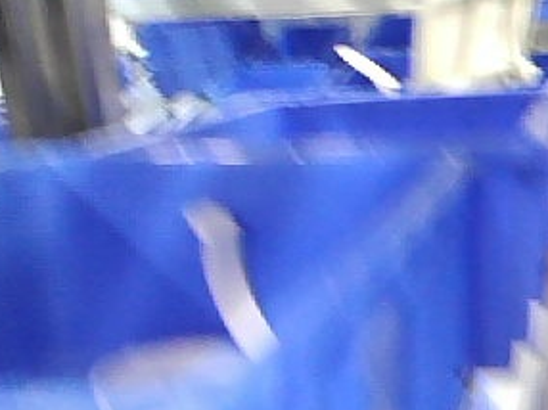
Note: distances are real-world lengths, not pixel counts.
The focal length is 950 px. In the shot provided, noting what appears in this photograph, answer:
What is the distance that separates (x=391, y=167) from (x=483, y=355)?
6.55 inches

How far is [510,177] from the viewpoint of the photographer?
24.00 inches

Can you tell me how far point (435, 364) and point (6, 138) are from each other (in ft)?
2.170

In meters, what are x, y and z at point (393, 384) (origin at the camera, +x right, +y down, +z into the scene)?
(0.053, 0.080, 0.417)

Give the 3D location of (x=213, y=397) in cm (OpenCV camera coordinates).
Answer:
(-1.4, 4.6, 22.5)

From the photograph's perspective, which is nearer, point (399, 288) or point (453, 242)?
point (399, 288)

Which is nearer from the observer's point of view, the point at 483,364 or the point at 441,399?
the point at 441,399

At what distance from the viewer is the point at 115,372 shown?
665 mm

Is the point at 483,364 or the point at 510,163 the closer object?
the point at 510,163

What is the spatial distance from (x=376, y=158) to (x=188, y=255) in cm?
14.7

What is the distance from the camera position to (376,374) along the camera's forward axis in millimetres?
381

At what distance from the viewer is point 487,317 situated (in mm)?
658

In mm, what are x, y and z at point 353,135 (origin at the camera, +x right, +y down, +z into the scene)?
(88, -78, 1061)

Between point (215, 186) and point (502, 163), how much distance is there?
0.191 m

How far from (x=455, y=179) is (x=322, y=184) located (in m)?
0.106

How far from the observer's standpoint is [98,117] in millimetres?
984

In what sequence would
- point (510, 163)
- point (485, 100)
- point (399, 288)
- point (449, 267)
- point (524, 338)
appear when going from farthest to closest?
1. point (485, 100)
2. point (524, 338)
3. point (510, 163)
4. point (449, 267)
5. point (399, 288)

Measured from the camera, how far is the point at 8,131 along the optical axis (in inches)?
40.43

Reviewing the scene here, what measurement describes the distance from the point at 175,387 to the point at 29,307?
496 millimetres

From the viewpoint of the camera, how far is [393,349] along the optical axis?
15.99 inches

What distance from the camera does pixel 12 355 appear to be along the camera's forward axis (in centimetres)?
67.7

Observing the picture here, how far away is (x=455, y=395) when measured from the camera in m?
0.593

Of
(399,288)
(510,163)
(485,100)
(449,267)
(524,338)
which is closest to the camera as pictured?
(399,288)
